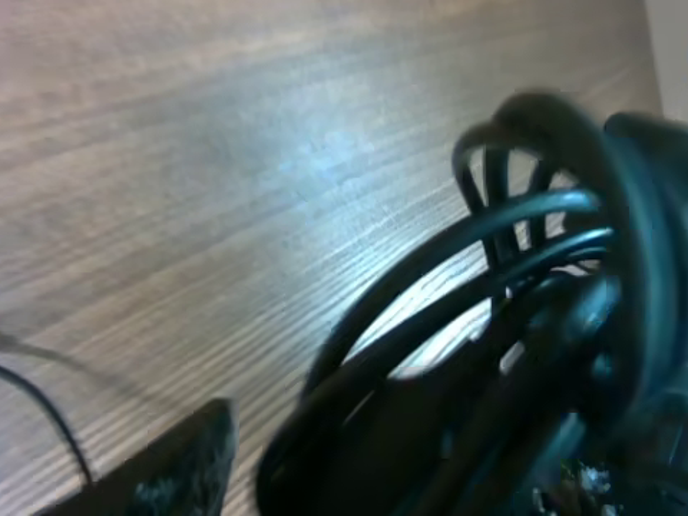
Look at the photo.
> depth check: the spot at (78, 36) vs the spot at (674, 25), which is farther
The spot at (674, 25).
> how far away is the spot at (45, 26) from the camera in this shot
20.5 centimeters.
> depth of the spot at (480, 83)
38.7 centimeters.
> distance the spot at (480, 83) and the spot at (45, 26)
30.7 centimeters.
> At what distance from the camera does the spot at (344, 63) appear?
29.9 centimeters.
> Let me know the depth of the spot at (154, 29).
23.0 centimeters.
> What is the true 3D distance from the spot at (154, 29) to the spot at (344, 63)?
11.6 centimeters.
